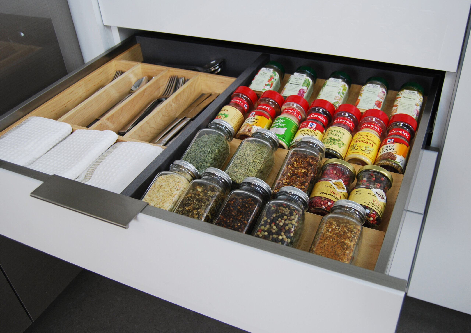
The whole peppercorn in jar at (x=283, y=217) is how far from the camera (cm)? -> 60.4 centimetres
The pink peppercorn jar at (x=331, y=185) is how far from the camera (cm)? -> 65.0 centimetres
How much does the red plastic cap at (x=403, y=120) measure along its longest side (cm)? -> 4.0 centimetres
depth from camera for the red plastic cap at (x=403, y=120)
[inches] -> 28.6 inches
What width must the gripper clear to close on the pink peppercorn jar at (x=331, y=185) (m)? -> 0.047 metres
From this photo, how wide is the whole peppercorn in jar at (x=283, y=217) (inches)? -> 2.2 inches
